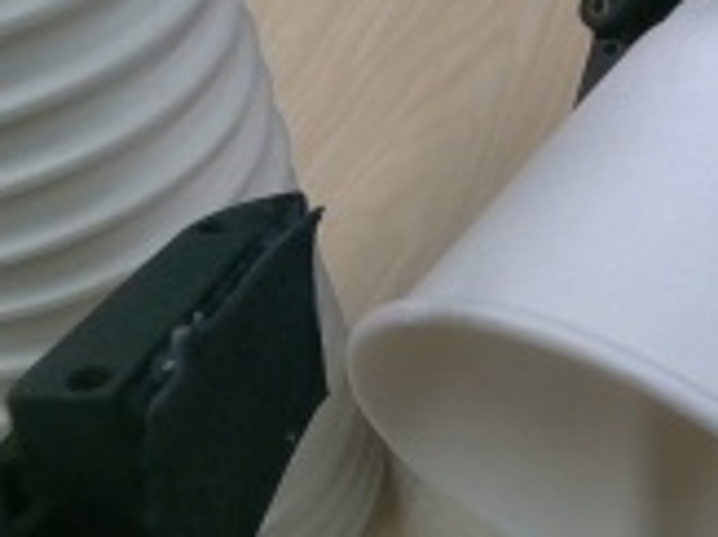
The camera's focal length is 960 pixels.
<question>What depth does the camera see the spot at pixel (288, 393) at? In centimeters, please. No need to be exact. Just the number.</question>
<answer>9</answer>
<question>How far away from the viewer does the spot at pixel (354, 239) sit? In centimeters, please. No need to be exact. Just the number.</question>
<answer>33</answer>
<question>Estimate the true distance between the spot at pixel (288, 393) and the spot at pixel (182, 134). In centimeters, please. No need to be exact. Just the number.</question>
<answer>8</answer>
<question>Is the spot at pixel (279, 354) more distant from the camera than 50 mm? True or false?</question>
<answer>true</answer>
